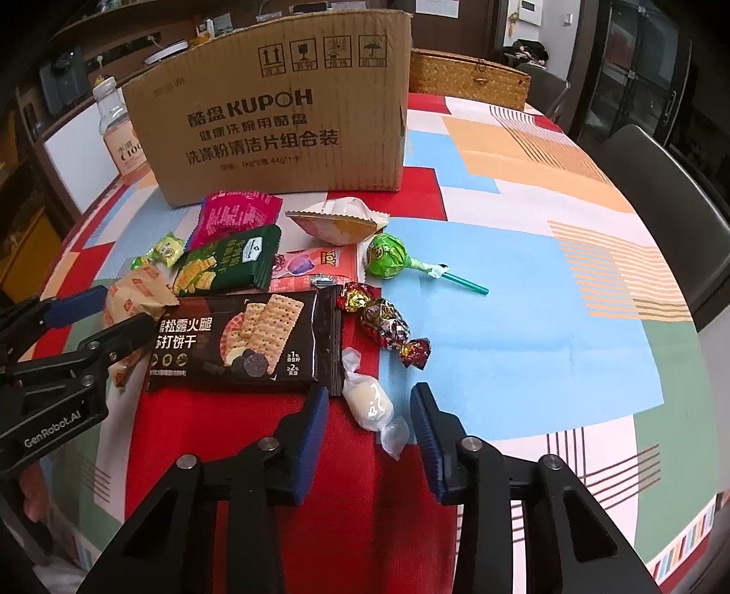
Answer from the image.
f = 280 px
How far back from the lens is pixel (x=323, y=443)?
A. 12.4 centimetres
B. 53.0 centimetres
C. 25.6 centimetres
A
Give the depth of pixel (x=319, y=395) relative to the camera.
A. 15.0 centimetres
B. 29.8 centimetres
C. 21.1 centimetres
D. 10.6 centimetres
D
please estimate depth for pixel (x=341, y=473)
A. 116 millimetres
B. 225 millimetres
A
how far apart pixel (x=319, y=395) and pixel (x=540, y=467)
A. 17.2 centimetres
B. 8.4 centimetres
B
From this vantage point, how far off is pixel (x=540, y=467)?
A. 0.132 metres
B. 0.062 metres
B
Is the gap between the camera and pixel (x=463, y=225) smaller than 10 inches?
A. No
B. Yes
B
